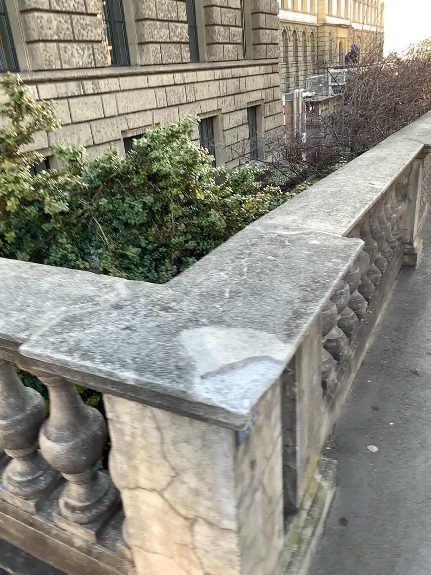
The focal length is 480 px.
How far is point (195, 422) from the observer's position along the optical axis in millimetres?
1021

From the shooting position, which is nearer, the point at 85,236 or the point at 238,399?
the point at 238,399

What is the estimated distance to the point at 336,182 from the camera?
2.36m

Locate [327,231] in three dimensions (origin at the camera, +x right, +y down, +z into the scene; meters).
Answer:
(0.38, -0.17, 1.60)

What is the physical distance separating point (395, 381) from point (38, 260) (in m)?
2.07

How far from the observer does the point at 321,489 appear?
1754 millimetres

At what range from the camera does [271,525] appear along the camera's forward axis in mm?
1327

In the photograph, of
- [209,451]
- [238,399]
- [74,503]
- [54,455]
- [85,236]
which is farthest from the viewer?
[85,236]

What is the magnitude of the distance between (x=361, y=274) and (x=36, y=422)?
2144 millimetres

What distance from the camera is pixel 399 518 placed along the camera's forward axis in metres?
1.79

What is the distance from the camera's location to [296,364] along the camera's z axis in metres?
1.48

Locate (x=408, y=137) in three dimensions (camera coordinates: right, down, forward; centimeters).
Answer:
(152, -113, 372)

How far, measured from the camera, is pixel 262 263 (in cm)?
133

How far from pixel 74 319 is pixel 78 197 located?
1.82 metres

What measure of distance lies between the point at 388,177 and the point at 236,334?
69.5 inches

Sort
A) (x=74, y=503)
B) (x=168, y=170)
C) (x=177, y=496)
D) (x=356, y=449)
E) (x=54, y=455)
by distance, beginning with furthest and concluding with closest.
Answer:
(x=168, y=170) > (x=356, y=449) > (x=74, y=503) > (x=54, y=455) > (x=177, y=496)

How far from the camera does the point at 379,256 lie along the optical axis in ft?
11.6

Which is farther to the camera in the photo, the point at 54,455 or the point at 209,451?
the point at 54,455

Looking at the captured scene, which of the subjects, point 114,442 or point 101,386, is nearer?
point 101,386

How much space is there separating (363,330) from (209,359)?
2048 millimetres

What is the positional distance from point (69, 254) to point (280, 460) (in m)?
1.76

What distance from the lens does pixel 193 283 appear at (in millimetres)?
1219

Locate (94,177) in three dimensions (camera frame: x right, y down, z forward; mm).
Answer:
(-709, -611, 2801)
